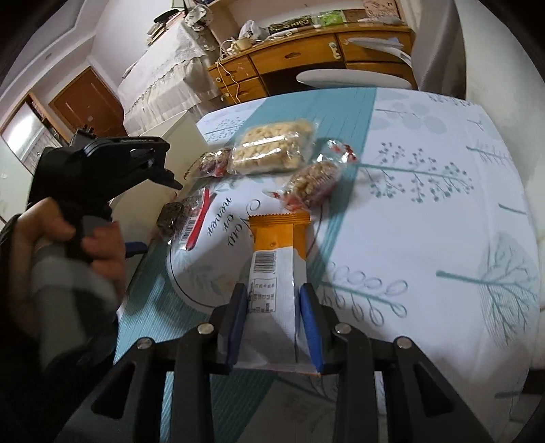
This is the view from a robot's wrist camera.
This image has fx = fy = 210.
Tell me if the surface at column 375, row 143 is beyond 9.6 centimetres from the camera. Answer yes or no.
yes

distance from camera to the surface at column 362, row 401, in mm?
39 millimetres

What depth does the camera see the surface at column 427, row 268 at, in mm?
124 millimetres

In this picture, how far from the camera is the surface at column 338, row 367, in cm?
6.2 centimetres

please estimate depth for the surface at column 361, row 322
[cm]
12.8 centimetres

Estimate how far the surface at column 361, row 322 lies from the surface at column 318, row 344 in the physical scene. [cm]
7.5 centimetres

